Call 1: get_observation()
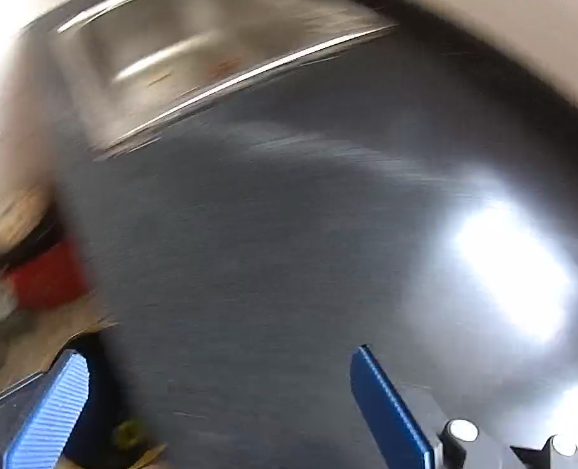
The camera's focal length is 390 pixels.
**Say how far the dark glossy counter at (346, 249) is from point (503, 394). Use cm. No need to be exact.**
16

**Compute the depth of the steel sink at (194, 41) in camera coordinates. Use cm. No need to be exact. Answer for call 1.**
75

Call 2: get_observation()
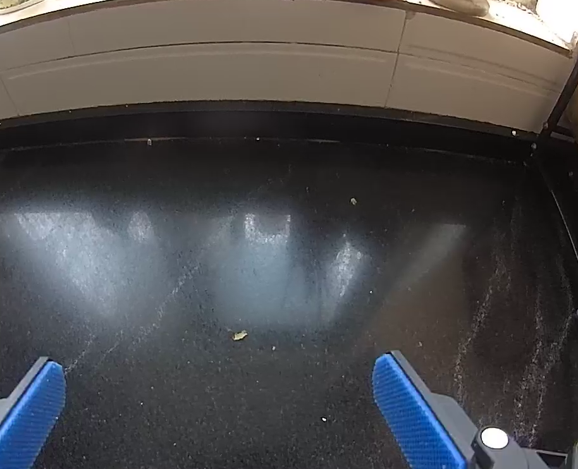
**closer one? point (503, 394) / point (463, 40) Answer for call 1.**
point (503, 394)

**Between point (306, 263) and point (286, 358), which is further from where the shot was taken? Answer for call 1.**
point (306, 263)

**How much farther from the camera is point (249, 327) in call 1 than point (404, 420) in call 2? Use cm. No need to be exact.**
17

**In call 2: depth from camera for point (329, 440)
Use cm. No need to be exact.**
26

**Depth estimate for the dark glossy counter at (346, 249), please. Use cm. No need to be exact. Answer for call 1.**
29

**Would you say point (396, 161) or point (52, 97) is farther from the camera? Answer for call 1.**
point (52, 97)

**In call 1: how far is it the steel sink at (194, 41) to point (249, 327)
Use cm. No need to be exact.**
71

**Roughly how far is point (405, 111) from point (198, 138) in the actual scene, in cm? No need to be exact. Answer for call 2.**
24

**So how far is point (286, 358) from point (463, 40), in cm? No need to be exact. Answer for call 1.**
45

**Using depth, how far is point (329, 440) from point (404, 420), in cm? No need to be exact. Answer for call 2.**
19

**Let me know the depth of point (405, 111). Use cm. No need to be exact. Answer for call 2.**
41

